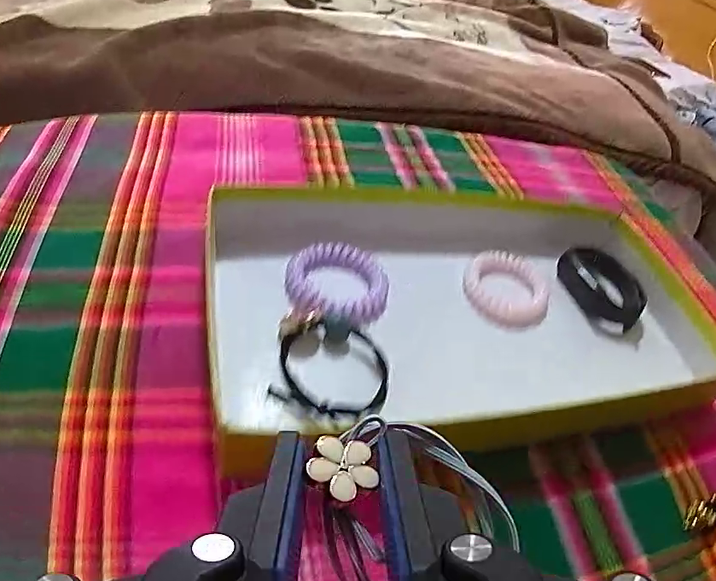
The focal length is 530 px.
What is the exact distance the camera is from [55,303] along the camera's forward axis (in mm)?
227

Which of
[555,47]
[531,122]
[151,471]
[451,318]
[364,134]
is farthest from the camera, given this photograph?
[555,47]

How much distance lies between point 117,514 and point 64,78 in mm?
613

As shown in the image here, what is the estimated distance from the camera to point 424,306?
0.27 m

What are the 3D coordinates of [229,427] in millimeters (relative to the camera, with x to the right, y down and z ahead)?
(-41, 44, 161)

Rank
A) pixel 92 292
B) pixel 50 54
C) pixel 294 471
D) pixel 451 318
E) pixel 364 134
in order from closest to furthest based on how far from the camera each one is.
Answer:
pixel 294 471, pixel 92 292, pixel 451 318, pixel 364 134, pixel 50 54

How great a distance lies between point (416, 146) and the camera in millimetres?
420

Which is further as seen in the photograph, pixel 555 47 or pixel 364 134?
pixel 555 47

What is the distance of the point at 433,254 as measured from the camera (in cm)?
30.9

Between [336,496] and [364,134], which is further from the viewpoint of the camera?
[364,134]

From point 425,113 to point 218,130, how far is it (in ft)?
1.40

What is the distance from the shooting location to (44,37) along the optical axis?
60.9 cm

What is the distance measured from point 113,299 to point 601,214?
0.32 metres

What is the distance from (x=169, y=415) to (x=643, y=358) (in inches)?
10.26

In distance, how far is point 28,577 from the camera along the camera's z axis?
0.13m

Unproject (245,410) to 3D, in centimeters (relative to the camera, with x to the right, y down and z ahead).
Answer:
(-4.6, 4.9, 20.6)

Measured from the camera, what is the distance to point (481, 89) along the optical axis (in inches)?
30.97

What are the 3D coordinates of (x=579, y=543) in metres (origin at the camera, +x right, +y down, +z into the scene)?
(0.093, 0.105, 0.187)

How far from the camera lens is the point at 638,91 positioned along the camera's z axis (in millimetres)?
1018

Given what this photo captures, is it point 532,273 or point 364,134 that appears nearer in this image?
point 532,273

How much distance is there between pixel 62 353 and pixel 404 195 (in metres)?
0.20

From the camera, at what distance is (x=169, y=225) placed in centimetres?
28.7

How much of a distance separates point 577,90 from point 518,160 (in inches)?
23.30
